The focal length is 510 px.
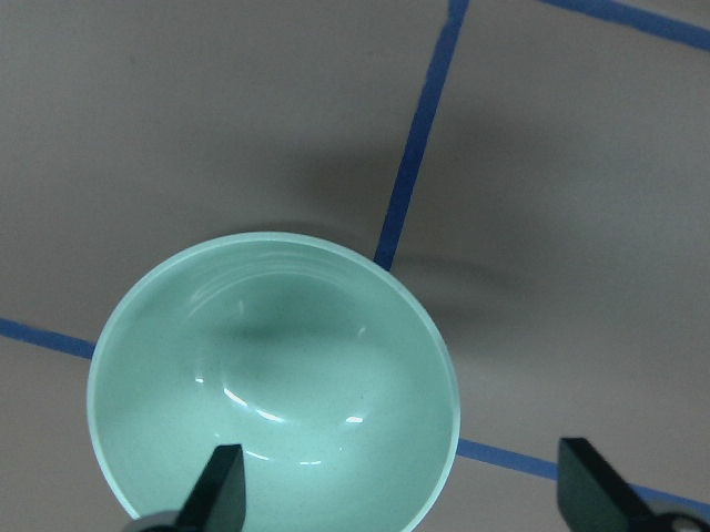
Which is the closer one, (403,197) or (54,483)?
(403,197)

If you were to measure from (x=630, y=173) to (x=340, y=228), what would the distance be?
0.146 meters

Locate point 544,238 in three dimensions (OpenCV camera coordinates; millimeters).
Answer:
(94, -15, 259)

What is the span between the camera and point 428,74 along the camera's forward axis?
0.812 feet

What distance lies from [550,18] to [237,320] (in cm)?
20.9

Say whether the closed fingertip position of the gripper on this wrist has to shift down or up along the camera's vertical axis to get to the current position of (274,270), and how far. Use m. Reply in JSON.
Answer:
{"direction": "up", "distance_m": 0.056}

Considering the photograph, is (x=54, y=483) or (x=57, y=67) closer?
(x=57, y=67)

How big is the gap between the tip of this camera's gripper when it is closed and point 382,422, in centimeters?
9.8

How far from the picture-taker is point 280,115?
9.91 inches

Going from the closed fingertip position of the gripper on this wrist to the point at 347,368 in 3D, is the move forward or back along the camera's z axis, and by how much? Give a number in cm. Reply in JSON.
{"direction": "forward", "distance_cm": 10.0}

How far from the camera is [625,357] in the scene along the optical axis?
26.8 centimetres

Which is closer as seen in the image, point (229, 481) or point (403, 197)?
point (229, 481)

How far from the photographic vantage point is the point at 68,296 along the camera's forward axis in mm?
268

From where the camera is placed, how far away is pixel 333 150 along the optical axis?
0.254 meters

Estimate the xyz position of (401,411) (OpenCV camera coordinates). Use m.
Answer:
(0.021, 0.070, 0.250)

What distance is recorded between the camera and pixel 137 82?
0.823 feet

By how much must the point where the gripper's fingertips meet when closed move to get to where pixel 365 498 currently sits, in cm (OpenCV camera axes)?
(-0.9, 5.1, 8.2)

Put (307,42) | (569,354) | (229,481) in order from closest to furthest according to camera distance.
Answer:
(229,481)
(307,42)
(569,354)

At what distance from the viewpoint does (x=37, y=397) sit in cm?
27.7

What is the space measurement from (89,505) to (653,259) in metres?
0.331

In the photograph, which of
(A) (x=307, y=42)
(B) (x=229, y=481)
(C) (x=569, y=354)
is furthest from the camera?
(C) (x=569, y=354)

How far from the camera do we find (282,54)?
248mm

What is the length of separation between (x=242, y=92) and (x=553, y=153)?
0.155 m

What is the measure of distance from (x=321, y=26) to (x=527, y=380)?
20.7 cm

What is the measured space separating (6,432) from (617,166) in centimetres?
35.1

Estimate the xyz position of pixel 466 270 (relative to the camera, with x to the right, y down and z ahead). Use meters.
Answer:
(0.055, 0.001, 0.262)

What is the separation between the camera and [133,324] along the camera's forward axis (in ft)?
0.680
